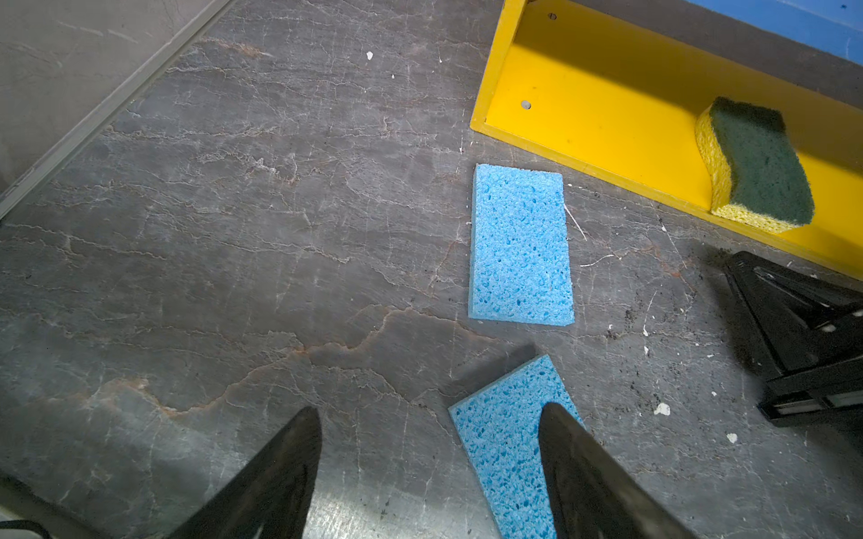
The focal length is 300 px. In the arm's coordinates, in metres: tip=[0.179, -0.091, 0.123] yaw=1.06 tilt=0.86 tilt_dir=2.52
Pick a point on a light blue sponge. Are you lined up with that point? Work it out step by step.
Light blue sponge: pixel (519, 248)
Going straight down, the gripper lands at: (405, 407)
Error right in the image ≈ 0.085 m
Error up in the image ≈ 0.105 m
Image right, in the arm's axes = (cos(yaw), sin(yaw)) = (cos(1.06), sin(1.06)) = (0.489, 0.872)
Image up, in the arm's axes = (-sin(yaw), cos(yaw)) = (-0.872, 0.489)
Move = error right * image right + error up * image up = 0.085 * (0.489, 0.872) + 0.105 * (-0.872, 0.489) = (-0.050, 0.125) m
New position = tip + move = (0.179, -0.091) + (-0.050, 0.125) = (0.129, 0.034) m
Length of the move = sqrt((-0.050)^2 + 0.125^2) = 0.135 m
Lined up (within 0.02 m)? 0.135 >= 0.02, so no
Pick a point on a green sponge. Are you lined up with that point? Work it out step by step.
Green sponge: pixel (762, 195)
Going straight down, the gripper lands at: (405, 407)
Error right in the image ≈ 0.289 m
Error up in the image ≈ 0.146 m
Image right, in the arm's axes = (cos(yaw), sin(yaw)) = (cos(1.06), sin(1.06)) = (0.489, 0.872)
Image up, in the arm's axes = (-sin(yaw), cos(yaw)) = (-0.872, 0.489)
Move = error right * image right + error up * image up = 0.289 * (0.489, 0.872) + 0.146 * (-0.872, 0.489) = (0.014, 0.323) m
New position = tip + move = (0.179, -0.091) + (0.014, 0.323) = (0.193, 0.232) m
Length of the move = sqrt(0.014^2 + 0.323^2) = 0.323 m
Lined up (within 0.02 m)? 0.323 >= 0.02, so no
